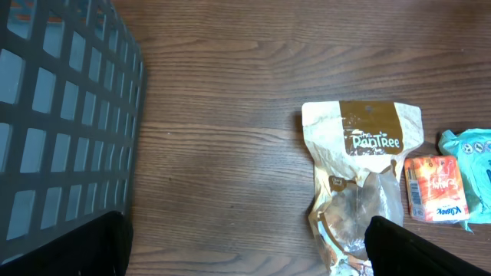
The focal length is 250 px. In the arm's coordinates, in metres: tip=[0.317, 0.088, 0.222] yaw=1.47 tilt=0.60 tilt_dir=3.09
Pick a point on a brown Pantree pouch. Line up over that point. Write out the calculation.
Brown Pantree pouch: at (362, 134)
Going straight down, the gripper lands at: (250, 190)
Gap right in the picture ≈ 0.122 m
Gap up in the picture ≈ 0.066 m
Picture right, in the arm's axes = (cos(yaw), sin(yaw)) = (cos(1.47), sin(1.47)) = (0.101, 0.995)
Picture up, in the arm's axes = (-sin(yaw), cos(yaw)) = (-0.995, 0.101)
Move = gap right * picture right + gap up * picture up = 0.122 * (0.101, 0.995) + 0.066 * (-0.995, 0.101) = (-0.053, 0.128) m
Goal = tip + move = (0.317, 0.088) + (-0.053, 0.128) = (0.264, 0.216) m
Distance to move = sqrt((-0.053)^2 + 0.128^2) = 0.139 m
Lined up to begin with (within 0.02 m)? 0.139 >= 0.02, so no
